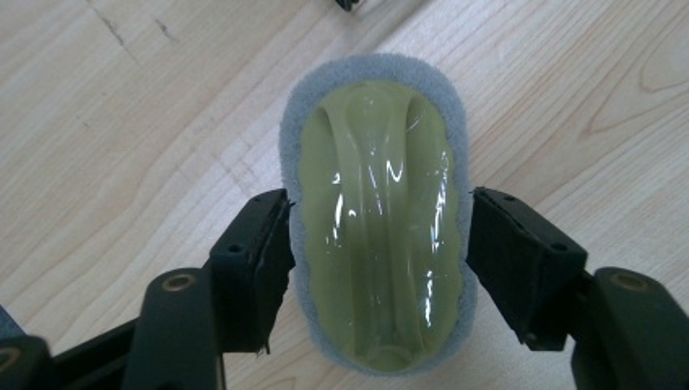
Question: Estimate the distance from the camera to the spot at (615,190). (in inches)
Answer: ~6.2 in

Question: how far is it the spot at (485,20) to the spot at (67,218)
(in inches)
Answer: ~9.0 in

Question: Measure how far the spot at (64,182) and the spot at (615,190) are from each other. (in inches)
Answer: ~10.6 in

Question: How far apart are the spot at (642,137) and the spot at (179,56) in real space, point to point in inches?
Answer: ~8.6 in

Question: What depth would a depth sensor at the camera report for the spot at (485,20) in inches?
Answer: ~6.2 in

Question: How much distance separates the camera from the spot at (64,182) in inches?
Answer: ~7.2 in

